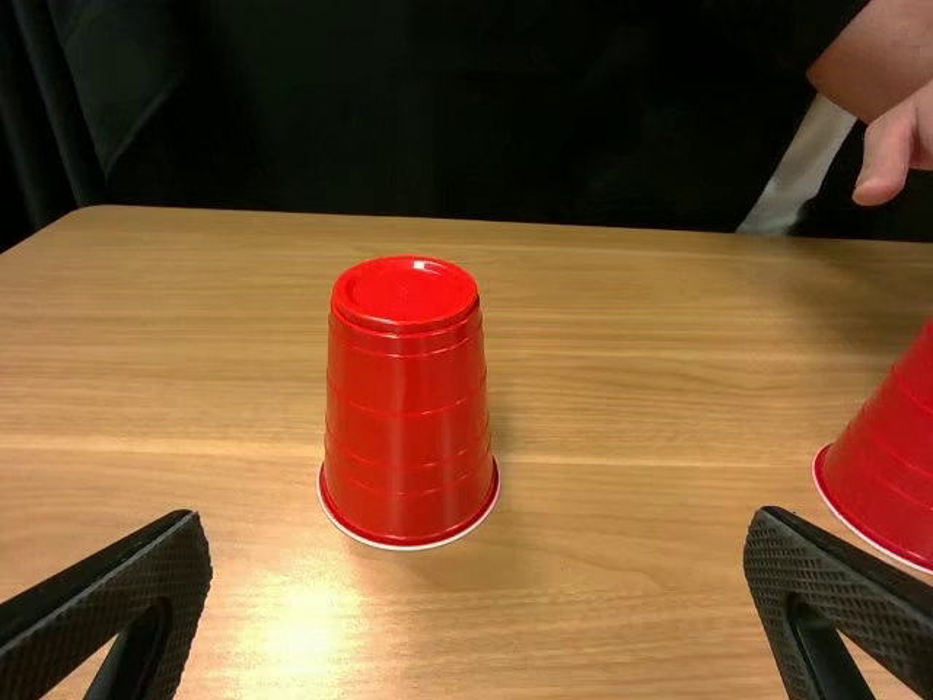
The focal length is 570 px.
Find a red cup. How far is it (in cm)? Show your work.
Position in the image: (410, 473)
Edges: (408, 257), (408, 547)
Apparent size = 547 - 257 = 290 px
Physical size ≈ 13.4 cm
Distance = focal length · physical size / apparent size = 570 · 13.4 / 290 = 26.3 cm
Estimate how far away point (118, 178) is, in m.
0.674
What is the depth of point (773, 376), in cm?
39.7
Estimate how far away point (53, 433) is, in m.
0.315
